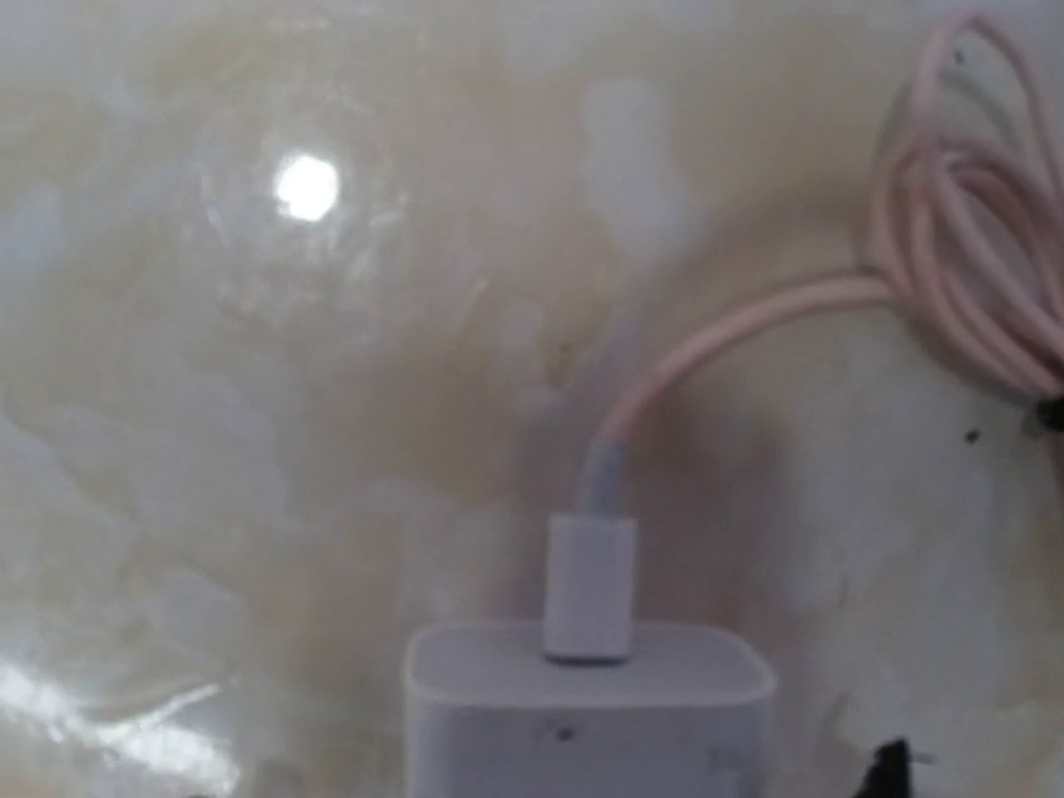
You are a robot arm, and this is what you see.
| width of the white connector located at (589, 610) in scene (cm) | 1 |
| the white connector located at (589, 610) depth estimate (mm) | 99 |
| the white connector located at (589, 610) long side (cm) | 2 |
